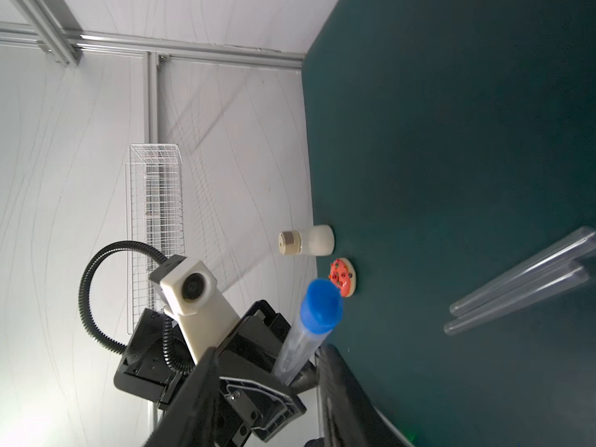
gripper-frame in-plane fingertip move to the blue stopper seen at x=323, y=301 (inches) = right 0.7, up 0.8
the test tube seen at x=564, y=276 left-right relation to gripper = right
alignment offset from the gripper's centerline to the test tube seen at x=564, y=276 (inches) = right 9.3, down 2.2
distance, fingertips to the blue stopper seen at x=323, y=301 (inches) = 1.1
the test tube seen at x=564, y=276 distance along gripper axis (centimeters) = 11.0
